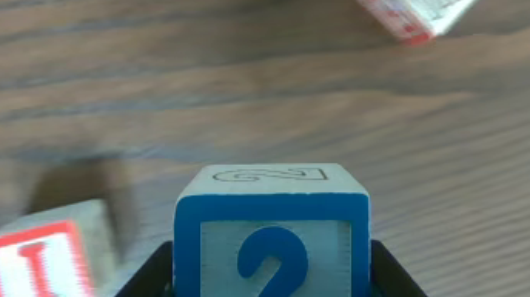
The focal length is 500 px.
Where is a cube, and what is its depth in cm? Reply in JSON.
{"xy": [271, 219], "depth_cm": 7.5}
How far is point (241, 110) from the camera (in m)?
0.183
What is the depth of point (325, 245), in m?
0.076
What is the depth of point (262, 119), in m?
0.184
